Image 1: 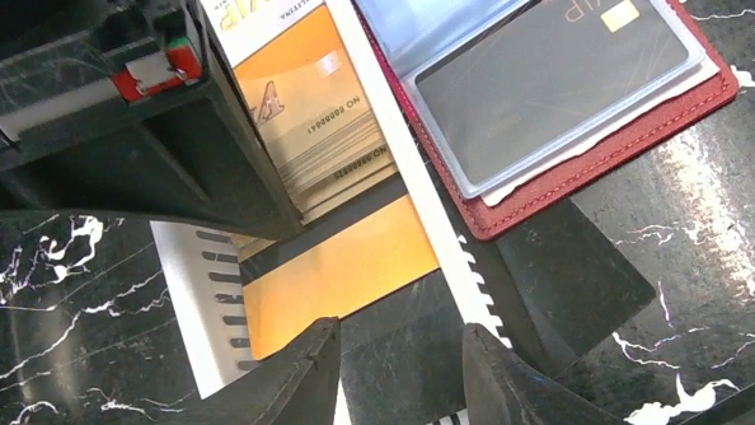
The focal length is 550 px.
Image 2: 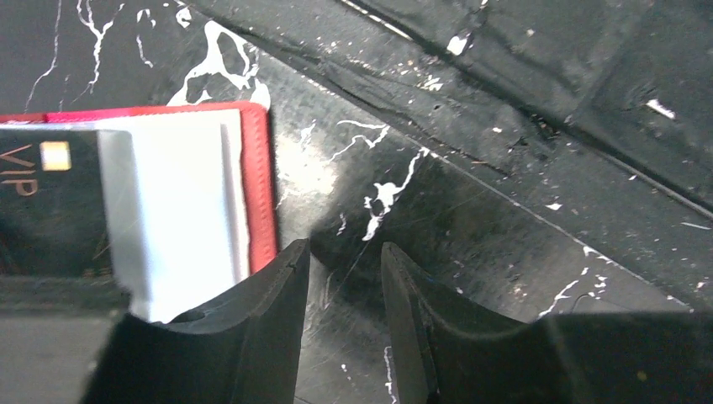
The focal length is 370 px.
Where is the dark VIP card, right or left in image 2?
Left.
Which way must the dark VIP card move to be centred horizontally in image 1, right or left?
Left.
